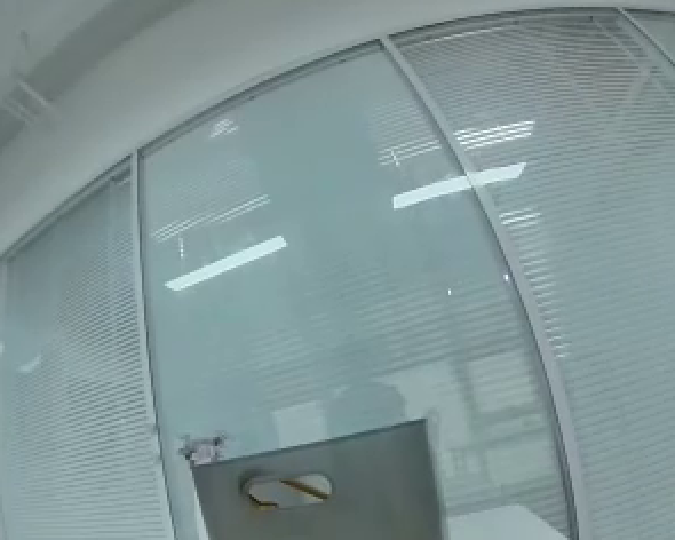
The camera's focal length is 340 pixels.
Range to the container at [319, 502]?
23 centimetres

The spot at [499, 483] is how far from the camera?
67 centimetres

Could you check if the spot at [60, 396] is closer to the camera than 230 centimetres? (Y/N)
Y

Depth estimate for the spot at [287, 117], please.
128 centimetres

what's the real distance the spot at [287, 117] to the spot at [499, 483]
132 centimetres

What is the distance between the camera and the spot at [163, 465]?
82 centimetres

